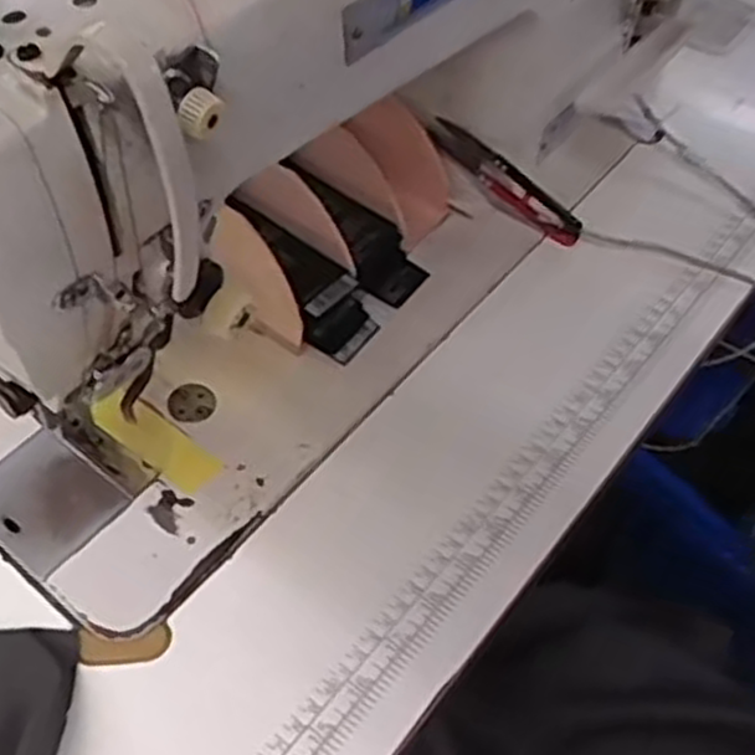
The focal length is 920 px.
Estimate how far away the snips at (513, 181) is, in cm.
54.0
